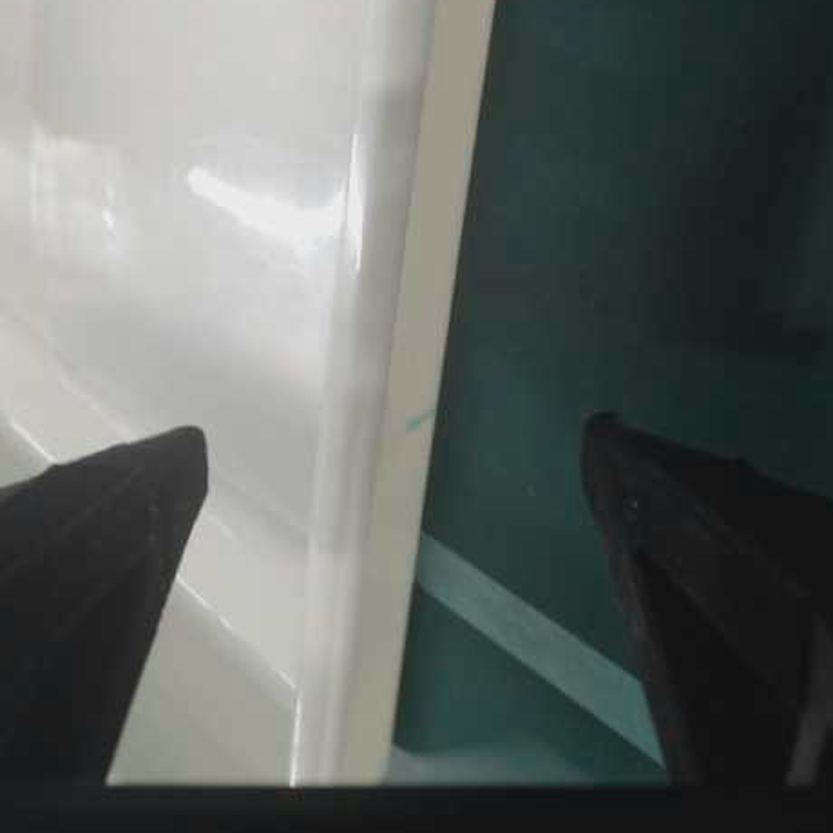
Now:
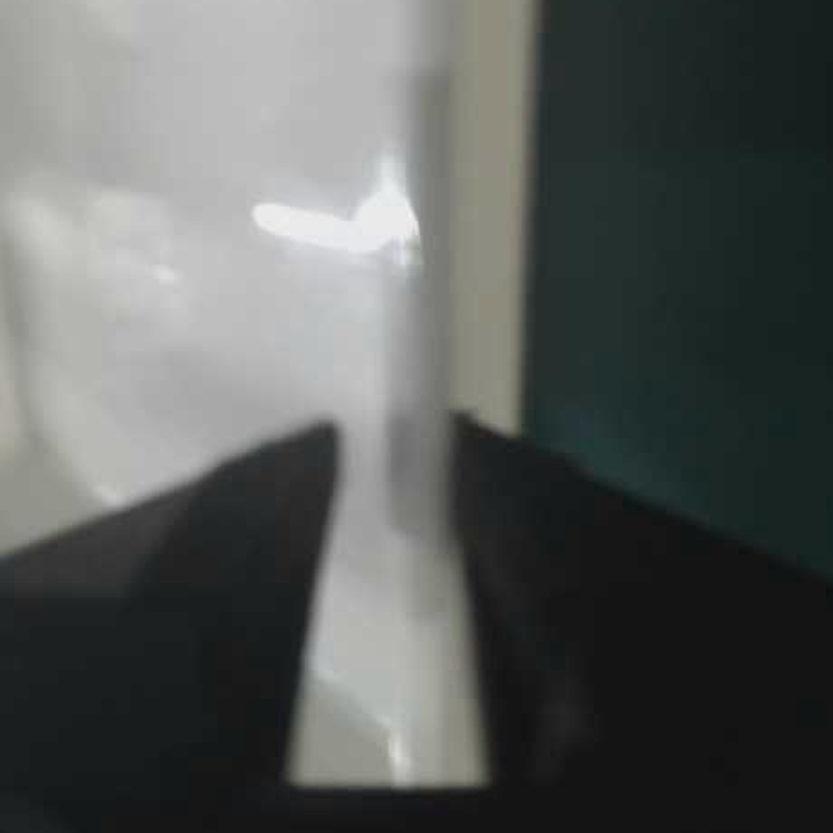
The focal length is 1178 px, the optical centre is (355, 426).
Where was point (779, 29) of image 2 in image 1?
[713, 57]
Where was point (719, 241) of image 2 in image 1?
[639, 241]
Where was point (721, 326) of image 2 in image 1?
[632, 318]
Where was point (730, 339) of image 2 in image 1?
[638, 330]
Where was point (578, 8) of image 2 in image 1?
[538, 15]
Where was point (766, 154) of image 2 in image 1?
[689, 167]
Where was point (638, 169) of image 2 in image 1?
[574, 168]
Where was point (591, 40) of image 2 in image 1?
[546, 46]
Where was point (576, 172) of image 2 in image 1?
[518, 165]
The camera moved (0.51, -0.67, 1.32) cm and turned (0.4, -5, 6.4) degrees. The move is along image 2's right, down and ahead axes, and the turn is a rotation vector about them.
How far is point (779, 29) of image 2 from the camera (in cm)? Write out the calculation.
Same point in image 1: (713, 57)
Lens distortion: small
Corrected for the turn = (713, 57) rotated by (-0.4, 5, -6.4) degrees = (783, 11)
Shift in y = 11 - 29 = -18 px
Pixels from centre = 11 - 426 = -415 px
Depth = (focal length · move down - pixels from centre · move ahead) / shift = (1178 · (-0.67) - (-415) · 1.32) / (-18) = (-789.26 - (-547.8)) / (-18) = -241.46 / (-18) = 13.4 cm
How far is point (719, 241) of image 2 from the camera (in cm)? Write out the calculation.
Same point in image 1: (639, 241)
Lens distortion: small
Corrected for the turn = (639, 241) rotated by (-0.4, 5, -6.4) degrees = (727, 208)
Shift in y = 208 - 241 = -33 px
Pixels from centre = 208 - 426 = -218 px
Depth = (focal length · move down - pixels from centre · move ahead) / shift = (1178 · (-0.67) - (-218) · 1.32) / (-33) = (-789.26 - (-287.76)) / (-33) = -501.5 / (-33) = 15.2 cm
